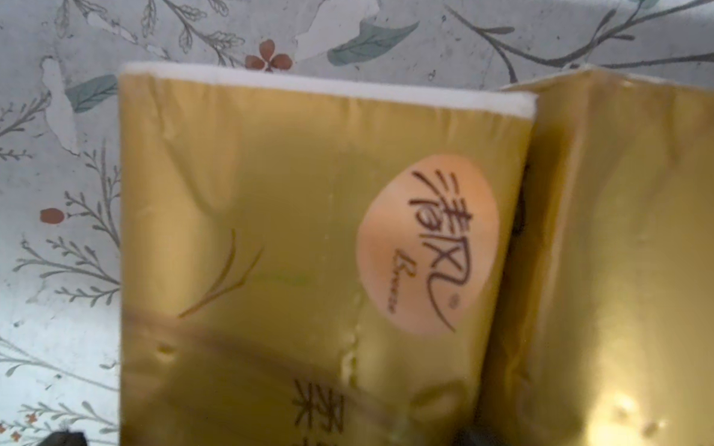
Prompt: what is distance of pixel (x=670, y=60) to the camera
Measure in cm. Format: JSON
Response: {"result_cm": 16.3}

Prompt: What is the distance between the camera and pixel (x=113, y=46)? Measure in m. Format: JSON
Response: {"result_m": 0.124}

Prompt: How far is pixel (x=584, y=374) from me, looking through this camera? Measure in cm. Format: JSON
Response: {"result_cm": 8.8}

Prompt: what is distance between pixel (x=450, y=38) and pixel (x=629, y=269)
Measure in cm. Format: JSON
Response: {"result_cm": 9.2}

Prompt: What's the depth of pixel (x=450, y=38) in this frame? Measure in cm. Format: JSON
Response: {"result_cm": 14.6}

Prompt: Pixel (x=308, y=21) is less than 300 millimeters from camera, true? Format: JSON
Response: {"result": true}

